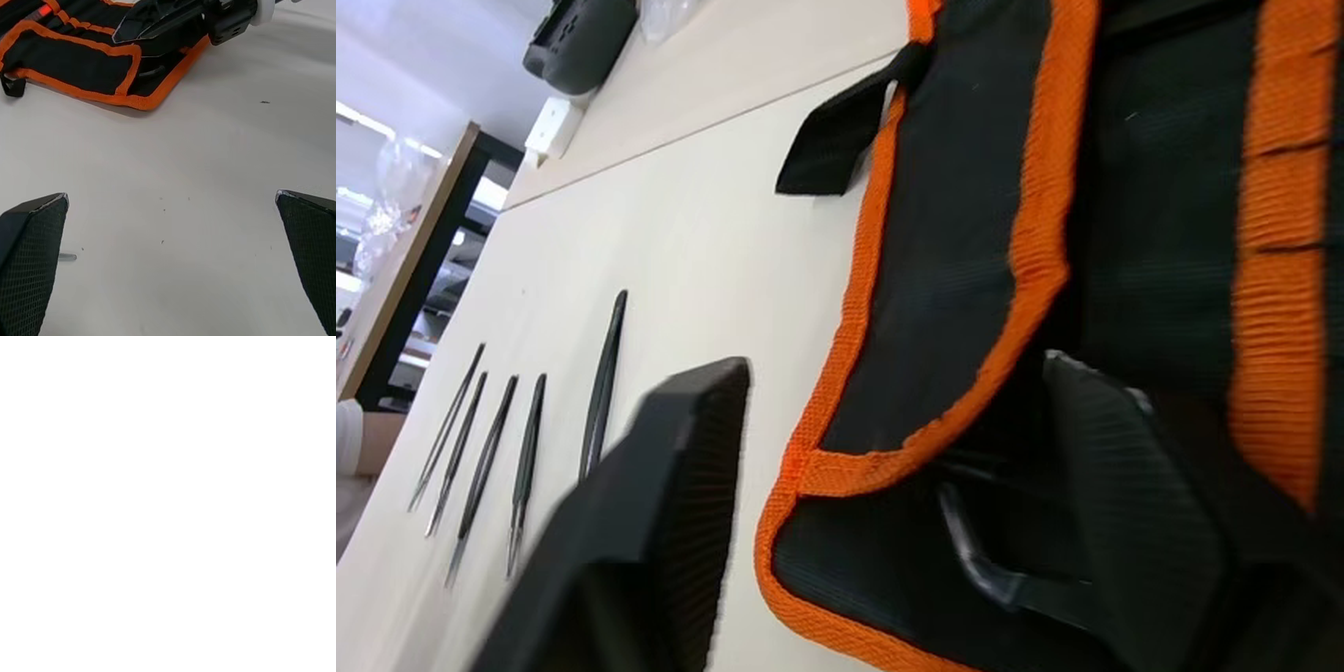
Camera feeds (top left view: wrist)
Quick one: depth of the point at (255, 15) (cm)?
23.8 cm
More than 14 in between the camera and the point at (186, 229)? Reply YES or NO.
NO
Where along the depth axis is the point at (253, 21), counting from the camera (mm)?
244 mm
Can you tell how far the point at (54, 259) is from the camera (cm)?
8.8 cm
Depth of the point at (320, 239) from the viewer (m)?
0.080 m
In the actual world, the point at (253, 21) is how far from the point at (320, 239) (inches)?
8.3 in
